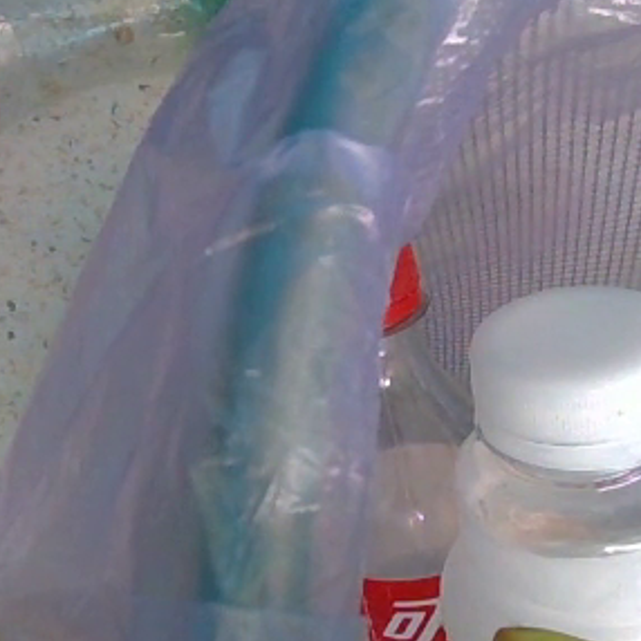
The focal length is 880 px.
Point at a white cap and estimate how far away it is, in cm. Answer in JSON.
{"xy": [583, 370], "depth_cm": 15.7}
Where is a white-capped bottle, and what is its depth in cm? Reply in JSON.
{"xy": [592, 482], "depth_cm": 16.4}
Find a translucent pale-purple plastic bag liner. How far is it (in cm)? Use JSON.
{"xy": [547, 50], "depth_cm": 17.8}
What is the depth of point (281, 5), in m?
0.078
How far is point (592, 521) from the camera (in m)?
0.166
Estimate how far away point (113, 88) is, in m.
0.382
